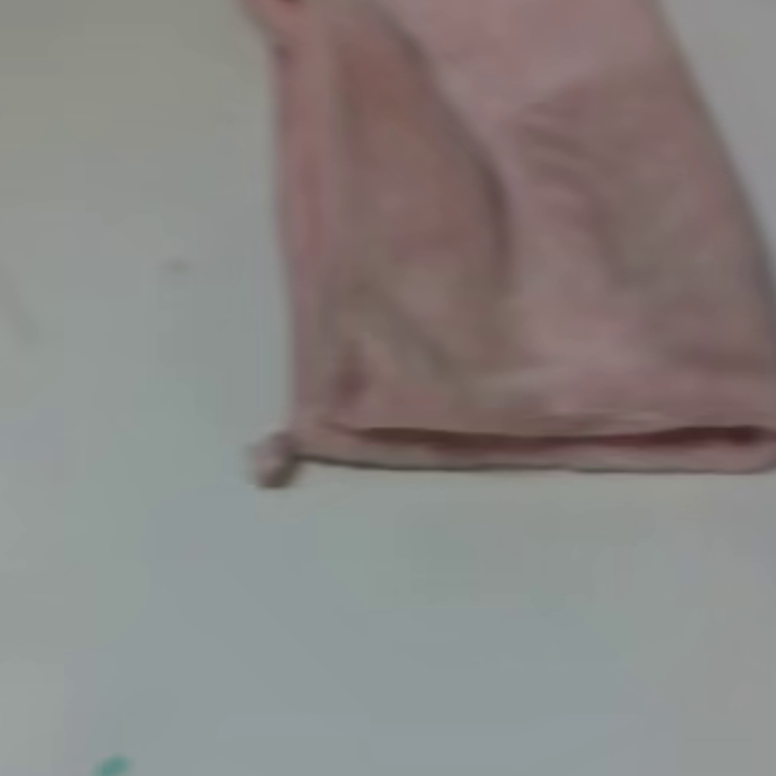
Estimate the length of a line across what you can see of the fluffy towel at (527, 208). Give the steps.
Physical size: about 16.7 cm
Endpoints: (285, 216), (744, 202)
Apparent size = sqrt((744 - 285)^2 + (216 - 202)^2) = 459 px
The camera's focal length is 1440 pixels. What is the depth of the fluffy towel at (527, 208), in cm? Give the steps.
Distance = focal length * physical size / apparent size = 1440 * 16.7 / 459 = 52.4 cm
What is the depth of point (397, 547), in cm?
47.0
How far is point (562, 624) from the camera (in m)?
0.46
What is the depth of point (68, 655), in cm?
44.4
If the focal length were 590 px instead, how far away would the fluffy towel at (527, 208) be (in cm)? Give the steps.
Distance = focal length * physical size / apparent size = 590 * 16.7 / 459 = 21.5 cm
